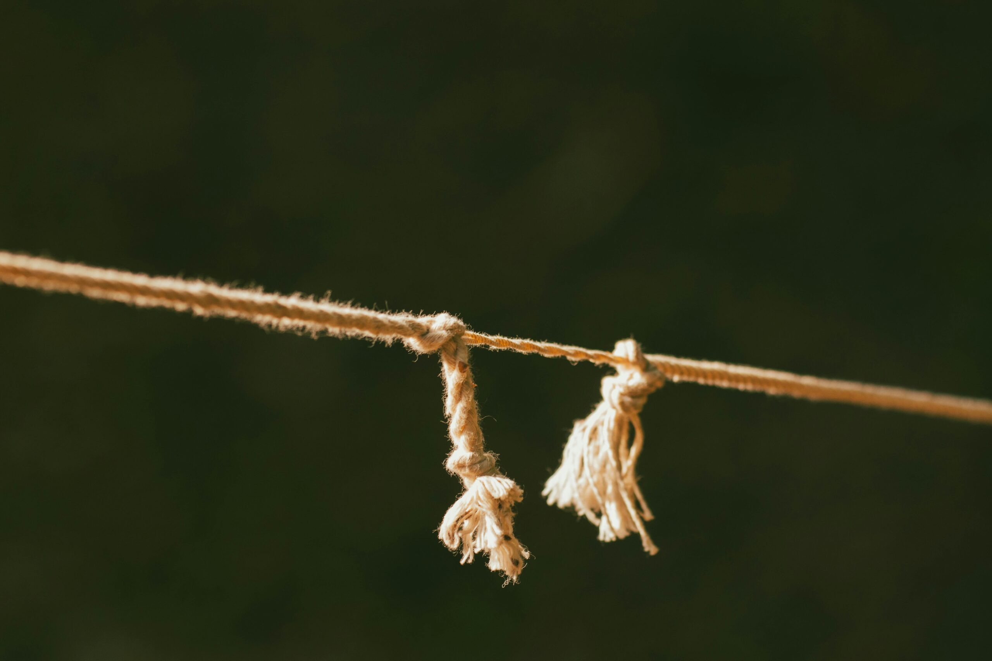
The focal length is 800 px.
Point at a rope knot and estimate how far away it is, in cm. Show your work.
Location: (609, 453)
Opposite edges: (599, 538), (631, 340)
Span in the image = √((631 − 599)² + (538 − 340)²) = 201 px
True span ≈ 5.8 cm
Distance = focal length × true span ÷ span in the image = 800 × 5.8 ÷ 201 = 23.1 cm
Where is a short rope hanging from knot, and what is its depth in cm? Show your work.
Location: (471, 461)
Opposite edges: (440, 314), (507, 582)
Span in the image = √((507 − 440)² + (582 − 314)²) = 276 px
True span ≈ 6.6 cm
Distance = focal length × true span ÷ span in the image = 800 × 6.6 ÷ 276 = 19.1 cm
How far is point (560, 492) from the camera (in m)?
0.238
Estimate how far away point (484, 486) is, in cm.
18.8
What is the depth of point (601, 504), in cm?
23.1
